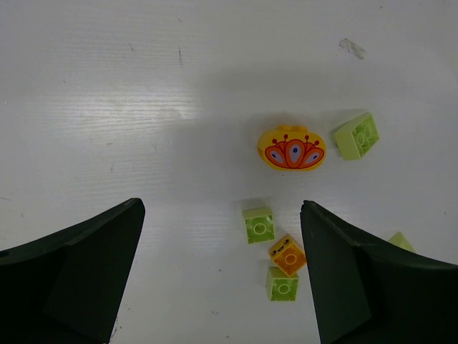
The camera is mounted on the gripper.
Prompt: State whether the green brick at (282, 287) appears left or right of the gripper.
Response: right

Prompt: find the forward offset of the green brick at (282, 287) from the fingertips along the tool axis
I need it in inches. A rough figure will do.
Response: 1 inch

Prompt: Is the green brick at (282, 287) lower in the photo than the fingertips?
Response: yes

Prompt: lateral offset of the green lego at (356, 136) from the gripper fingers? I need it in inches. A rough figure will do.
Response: right 5 inches

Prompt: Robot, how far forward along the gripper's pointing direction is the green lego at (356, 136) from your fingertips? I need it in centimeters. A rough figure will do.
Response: 13 centimeters

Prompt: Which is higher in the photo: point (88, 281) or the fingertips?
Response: the fingertips

